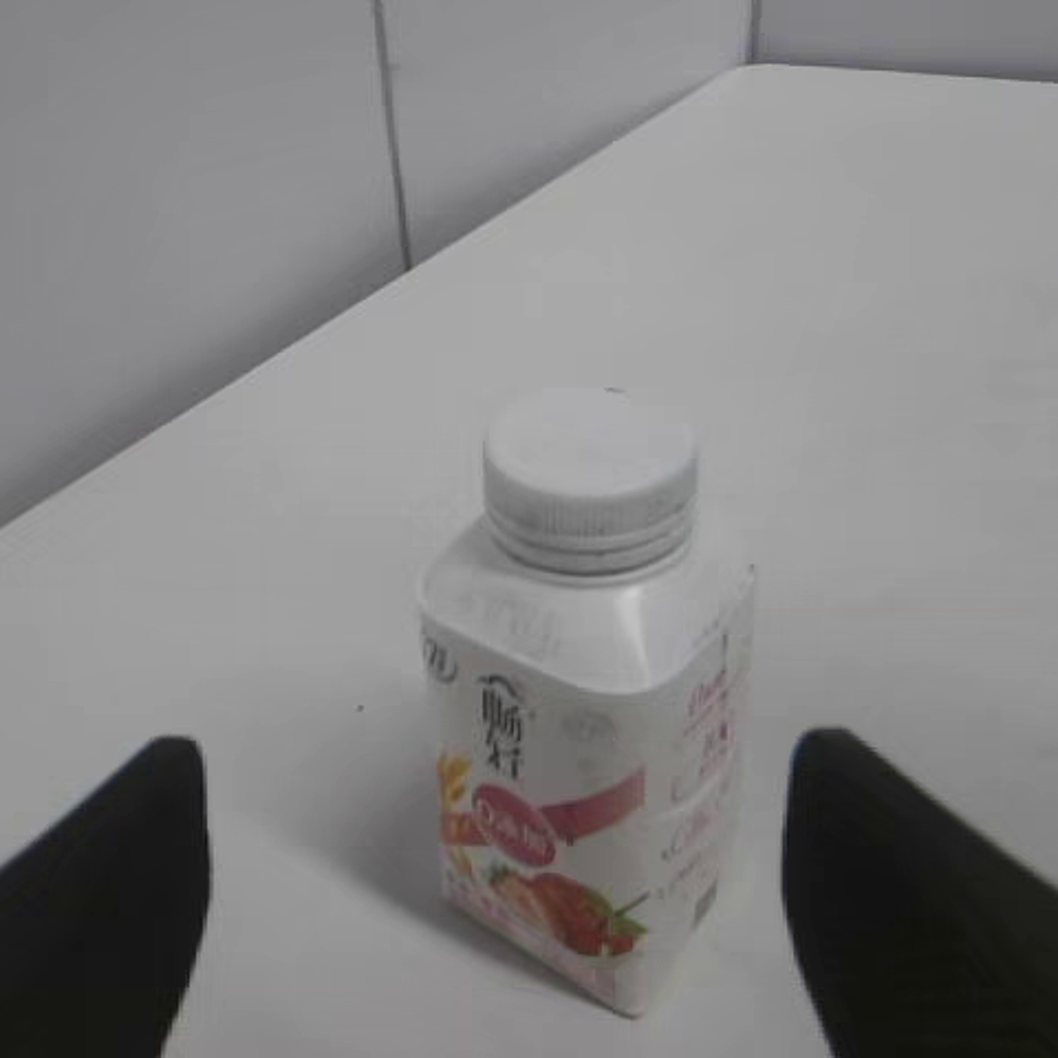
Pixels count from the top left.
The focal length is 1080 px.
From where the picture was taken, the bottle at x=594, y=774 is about 19.7 cm away.
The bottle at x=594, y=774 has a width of 6.2 cm.
